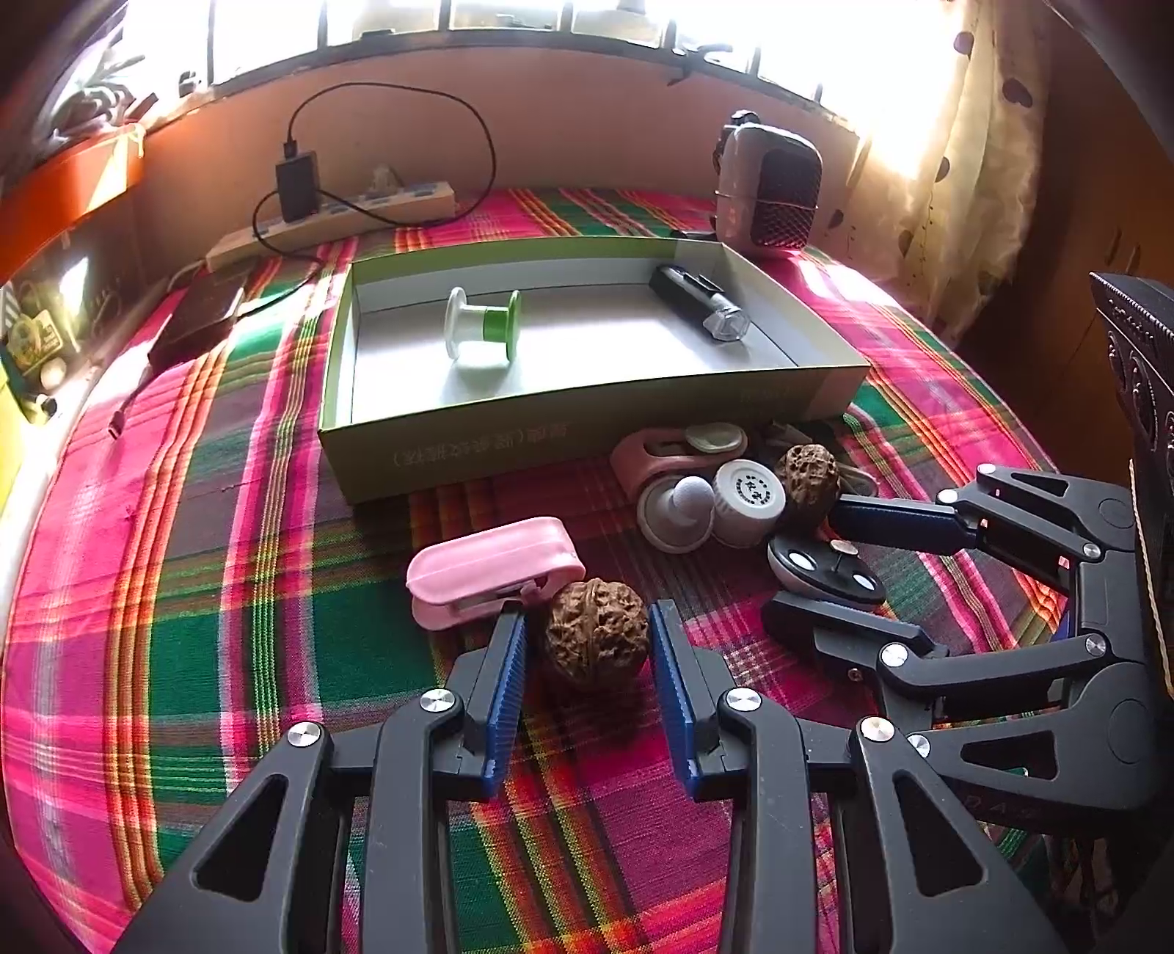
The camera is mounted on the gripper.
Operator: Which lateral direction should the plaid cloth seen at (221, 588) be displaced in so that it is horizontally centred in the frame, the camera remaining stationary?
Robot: Right.
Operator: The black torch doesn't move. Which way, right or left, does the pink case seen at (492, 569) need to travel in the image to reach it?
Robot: Right.
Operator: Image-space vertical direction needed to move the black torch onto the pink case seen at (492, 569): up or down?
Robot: Down.
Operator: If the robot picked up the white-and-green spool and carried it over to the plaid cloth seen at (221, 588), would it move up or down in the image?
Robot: Down.
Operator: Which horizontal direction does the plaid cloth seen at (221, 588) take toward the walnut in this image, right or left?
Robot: Right.
